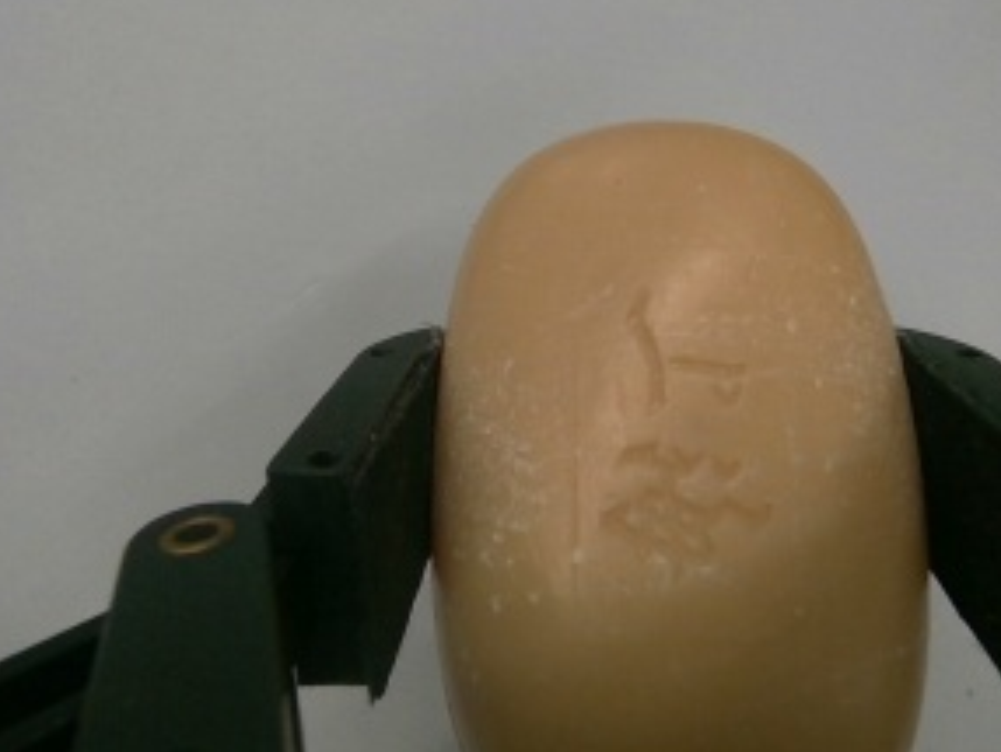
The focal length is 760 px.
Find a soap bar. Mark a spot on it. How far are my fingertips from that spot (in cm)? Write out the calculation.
Where the fingertips would meet: at (649, 390), depth ≈ 11.4 cm
Soap bar: at (680, 515), depth ≈ 7.2 cm
Forward = object depth - fingertip depth = 7.2 - 11.4 = -4.2 cm
Right of the fingertips ≈ -0.1 cm
Down from the fingertips ≈ 0.9 cm
Straight-line distance = √(forward² + right² + down²) = √((-4.2)² + (-0.1)² + 0.9²) = 4.3 cm
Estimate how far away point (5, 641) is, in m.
0.137
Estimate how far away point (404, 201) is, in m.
0.182
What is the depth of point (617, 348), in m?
0.078
